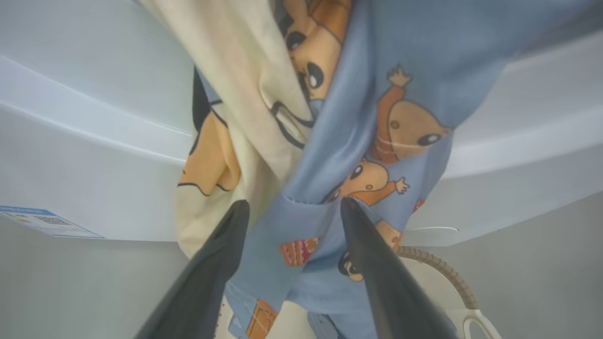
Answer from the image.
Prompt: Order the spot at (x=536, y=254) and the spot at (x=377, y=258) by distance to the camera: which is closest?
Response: spot at (x=377, y=258)

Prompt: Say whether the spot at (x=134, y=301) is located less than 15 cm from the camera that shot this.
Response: No.

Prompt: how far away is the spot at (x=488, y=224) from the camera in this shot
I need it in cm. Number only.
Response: 25.6

